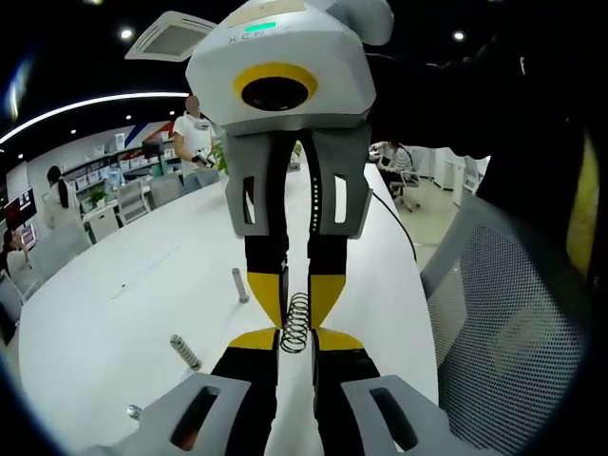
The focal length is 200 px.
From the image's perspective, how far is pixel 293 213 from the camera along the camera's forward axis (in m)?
0.62

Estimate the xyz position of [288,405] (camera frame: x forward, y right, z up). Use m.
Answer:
(0.147, -0.011, -0.166)

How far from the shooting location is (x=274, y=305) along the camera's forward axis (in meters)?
0.12

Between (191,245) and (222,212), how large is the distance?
257 mm

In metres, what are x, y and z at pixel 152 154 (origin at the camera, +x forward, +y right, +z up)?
(2.985, -2.938, 1.650)

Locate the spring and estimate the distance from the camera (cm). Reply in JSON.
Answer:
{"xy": [295, 321], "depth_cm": 13.0}

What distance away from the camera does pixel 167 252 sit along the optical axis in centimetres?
45.5

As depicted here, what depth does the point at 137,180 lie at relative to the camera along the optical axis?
2164 mm

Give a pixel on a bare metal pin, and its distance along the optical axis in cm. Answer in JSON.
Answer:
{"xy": [238, 284], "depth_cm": 27.6}

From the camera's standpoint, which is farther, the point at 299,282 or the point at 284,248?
the point at 299,282

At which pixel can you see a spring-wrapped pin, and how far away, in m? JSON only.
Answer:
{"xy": [186, 351], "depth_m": 0.168}

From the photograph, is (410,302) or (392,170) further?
(392,170)

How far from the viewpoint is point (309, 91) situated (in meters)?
0.06

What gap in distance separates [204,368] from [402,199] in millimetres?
3267

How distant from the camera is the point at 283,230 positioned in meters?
0.12

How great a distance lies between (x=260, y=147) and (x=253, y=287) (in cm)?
8.2

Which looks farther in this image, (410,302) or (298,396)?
(410,302)

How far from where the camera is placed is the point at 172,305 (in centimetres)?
28.0

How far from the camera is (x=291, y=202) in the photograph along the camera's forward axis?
0.73 metres

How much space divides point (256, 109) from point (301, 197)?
71.7cm
